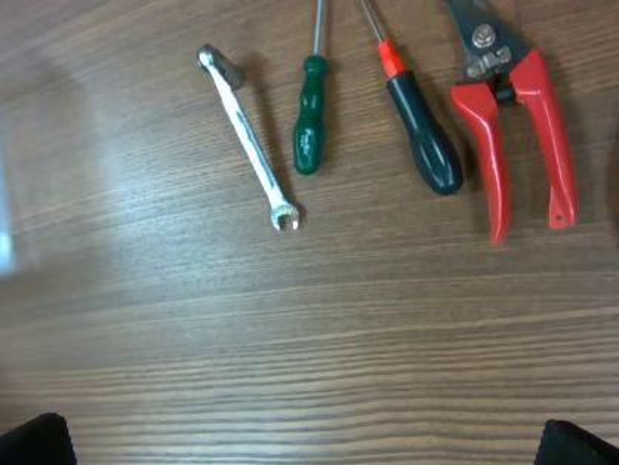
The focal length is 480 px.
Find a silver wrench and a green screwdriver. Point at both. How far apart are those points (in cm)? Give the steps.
Silver wrench: at (213, 64), depth ≈ 30.8 cm
Green screwdriver: at (310, 126), depth ≈ 30.0 cm
Difference across the image ≈ 7.5 cm
Depth difference = 30.8 − 30.0 = 0.8 cm
Total distance = √(difference across the image² + depth difference²) = √(7.5² + 0.8²) = 7.5 cm
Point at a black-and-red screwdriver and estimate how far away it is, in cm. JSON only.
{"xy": [434, 153], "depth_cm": 27.6}
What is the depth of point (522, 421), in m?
0.29
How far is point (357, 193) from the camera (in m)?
0.31
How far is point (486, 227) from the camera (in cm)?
28.7
